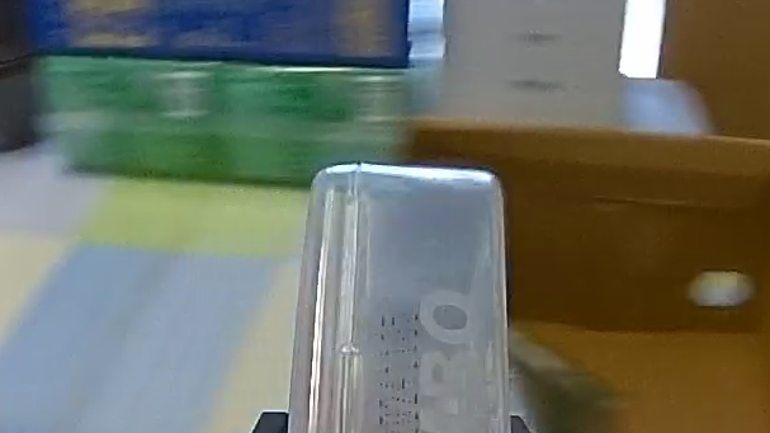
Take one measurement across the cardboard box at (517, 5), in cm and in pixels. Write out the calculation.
Real size ≈ 11.2 cm
Endpoints: (444, 5), (624, 5)
Size in pixels = 624 − 444 = 180 px
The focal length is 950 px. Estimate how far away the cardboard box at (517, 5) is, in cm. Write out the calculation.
Depth = focal length × real size / size in pixels = 950 × 11.2 / 180 = 59.1 cm
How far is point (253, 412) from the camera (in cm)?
48.6
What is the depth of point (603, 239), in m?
0.492
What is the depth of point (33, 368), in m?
0.511
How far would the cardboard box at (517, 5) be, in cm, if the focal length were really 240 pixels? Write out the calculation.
Depth = focal length × real size / size in pixels = 240 × 11.2 / 180 = 14.9 cm
